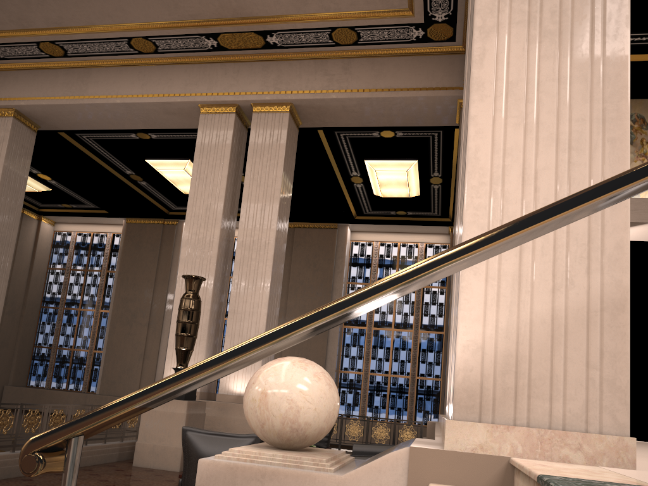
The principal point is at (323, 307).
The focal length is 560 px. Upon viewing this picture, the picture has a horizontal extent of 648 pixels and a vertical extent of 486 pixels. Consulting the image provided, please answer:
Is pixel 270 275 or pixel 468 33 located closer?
pixel 468 33

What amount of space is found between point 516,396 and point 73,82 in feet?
37.2

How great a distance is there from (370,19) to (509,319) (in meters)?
8.07

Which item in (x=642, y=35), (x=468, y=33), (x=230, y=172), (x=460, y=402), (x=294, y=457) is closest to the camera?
(x=460, y=402)

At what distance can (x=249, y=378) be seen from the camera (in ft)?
30.5

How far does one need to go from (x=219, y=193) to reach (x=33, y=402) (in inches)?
443

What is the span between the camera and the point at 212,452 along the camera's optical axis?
4.11 m

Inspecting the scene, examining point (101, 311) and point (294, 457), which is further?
point (101, 311)

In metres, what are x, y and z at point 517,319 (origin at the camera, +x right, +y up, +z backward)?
(0.84, -0.05, -2.42)

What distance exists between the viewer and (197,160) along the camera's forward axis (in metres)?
10.2

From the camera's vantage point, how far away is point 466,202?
2545mm

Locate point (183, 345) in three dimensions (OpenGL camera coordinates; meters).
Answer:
(-2.05, -0.56, -8.14)

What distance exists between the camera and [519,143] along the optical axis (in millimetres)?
2547

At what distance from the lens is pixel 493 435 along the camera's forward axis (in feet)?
7.61

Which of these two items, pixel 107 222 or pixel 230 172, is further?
pixel 107 222

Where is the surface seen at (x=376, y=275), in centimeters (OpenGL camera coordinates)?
(159, 94, -1676)

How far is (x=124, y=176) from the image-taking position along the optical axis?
14.8 m

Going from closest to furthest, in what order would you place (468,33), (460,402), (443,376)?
1. (460,402)
2. (468,33)
3. (443,376)

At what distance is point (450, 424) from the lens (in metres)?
2.36

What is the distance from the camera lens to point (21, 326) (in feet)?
59.3

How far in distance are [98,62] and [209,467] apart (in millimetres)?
10683

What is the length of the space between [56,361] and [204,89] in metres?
11.9

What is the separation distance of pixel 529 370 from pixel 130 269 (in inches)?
665
